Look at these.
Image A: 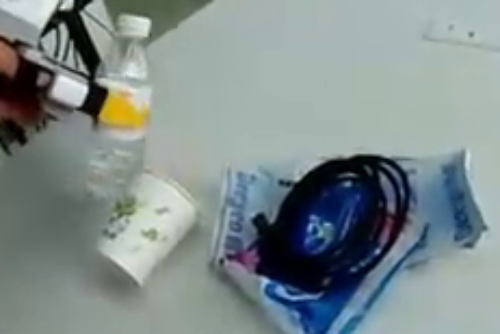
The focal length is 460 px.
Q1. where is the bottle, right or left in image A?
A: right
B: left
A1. B: left

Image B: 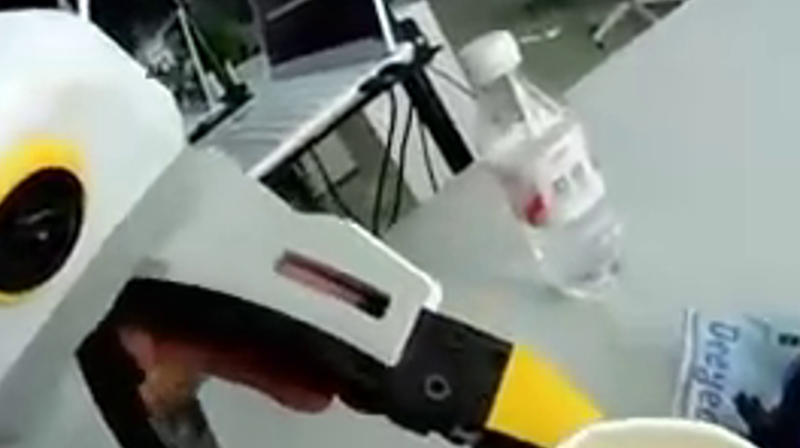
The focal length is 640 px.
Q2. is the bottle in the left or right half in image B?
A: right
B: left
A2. A: right

